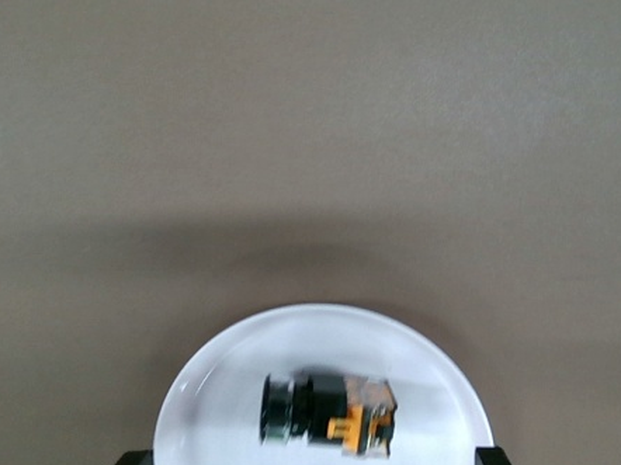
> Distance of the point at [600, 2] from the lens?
25.9 cm
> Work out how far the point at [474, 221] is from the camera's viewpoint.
27.8 cm
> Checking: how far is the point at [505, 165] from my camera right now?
27.3 cm
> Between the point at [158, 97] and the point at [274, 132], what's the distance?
6.4 cm
